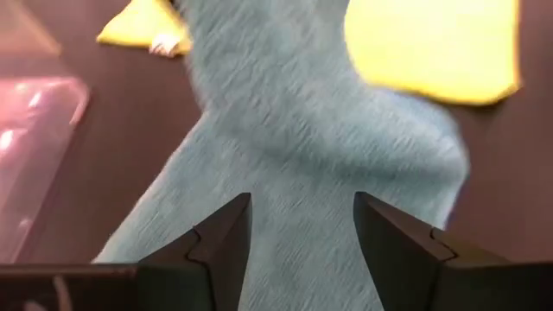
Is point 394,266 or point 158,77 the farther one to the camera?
point 158,77

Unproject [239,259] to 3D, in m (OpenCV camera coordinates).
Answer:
(-0.012, 0.031, 0.086)

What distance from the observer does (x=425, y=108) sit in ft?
0.521

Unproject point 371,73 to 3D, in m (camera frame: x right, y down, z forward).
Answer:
(0.061, -0.055, 0.183)

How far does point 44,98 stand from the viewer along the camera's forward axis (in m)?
0.206

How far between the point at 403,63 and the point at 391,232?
0.475 ft

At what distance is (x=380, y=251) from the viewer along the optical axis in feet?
0.278

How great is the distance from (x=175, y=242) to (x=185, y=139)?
0.383ft

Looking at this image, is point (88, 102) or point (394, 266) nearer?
point (394, 266)

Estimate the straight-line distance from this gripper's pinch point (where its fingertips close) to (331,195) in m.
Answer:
0.039

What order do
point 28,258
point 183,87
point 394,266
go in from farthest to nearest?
point 183,87
point 28,258
point 394,266

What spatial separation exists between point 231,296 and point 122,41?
0.234 metres

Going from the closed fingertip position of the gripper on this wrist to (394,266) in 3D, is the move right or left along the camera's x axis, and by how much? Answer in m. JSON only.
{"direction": "right", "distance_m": 0.022}

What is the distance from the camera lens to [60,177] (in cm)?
17.2

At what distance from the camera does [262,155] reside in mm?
153

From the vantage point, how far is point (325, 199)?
14.4 centimetres

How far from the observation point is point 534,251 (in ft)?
0.410

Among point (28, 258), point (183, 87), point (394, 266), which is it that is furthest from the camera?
point (183, 87)

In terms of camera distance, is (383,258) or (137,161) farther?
(137,161)

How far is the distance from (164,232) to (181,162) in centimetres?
4.1

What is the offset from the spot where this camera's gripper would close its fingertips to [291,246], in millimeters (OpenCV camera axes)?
(-4, 23, 24)

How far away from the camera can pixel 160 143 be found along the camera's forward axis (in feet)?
0.579

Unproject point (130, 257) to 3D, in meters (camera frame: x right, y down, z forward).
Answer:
(-0.077, 0.051, 0.144)

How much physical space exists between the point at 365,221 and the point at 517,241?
3.51 inches

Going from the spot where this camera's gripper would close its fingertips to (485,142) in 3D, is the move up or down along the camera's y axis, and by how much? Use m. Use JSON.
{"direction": "up", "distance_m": 0.027}

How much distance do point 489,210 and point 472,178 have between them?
0.017 metres

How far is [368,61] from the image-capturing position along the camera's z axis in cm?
18.9
